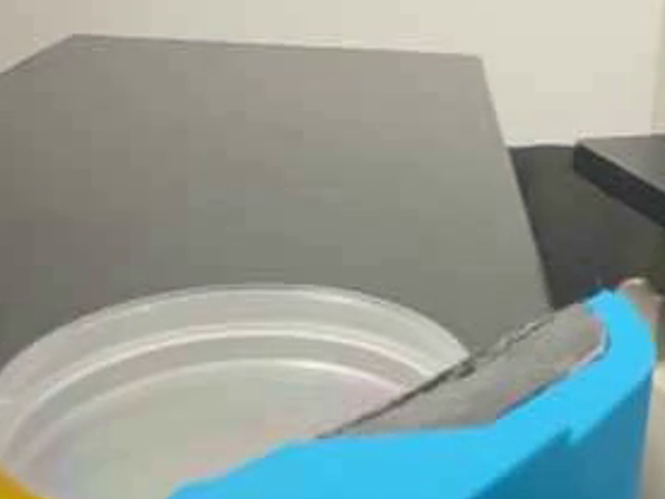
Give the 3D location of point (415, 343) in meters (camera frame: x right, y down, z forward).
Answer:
(0.020, 0.023, 0.259)

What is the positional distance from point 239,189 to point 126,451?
185mm

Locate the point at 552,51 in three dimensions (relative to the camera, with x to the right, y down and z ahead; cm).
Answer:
(25.9, -23.4, 120.8)

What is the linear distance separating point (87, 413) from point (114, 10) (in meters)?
1.090

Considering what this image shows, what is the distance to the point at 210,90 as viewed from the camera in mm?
564

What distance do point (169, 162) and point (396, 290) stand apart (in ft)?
0.503

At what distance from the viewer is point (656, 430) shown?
0.411 m

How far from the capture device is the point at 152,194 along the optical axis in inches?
15.73

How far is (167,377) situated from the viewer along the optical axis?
254mm

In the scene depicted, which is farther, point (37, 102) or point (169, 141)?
point (37, 102)

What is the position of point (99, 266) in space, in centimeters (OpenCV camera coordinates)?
(-6.9, 0.5, 33.3)

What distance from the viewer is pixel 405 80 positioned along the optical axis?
0.602 metres

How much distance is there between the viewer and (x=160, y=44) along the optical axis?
0.679 metres

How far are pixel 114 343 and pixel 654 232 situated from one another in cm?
23.5

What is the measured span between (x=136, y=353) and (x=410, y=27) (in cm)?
101.8

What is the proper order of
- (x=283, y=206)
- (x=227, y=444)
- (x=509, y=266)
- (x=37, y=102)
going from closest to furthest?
(x=227, y=444) → (x=509, y=266) → (x=283, y=206) → (x=37, y=102)

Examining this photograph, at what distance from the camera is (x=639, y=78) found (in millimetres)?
1205

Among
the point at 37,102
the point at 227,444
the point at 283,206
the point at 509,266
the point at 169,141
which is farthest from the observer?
the point at 37,102

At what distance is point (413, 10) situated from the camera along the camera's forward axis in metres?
1.214

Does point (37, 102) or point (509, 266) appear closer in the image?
point (509, 266)

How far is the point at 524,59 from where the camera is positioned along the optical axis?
3.990 ft

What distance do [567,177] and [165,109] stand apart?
2.006ft
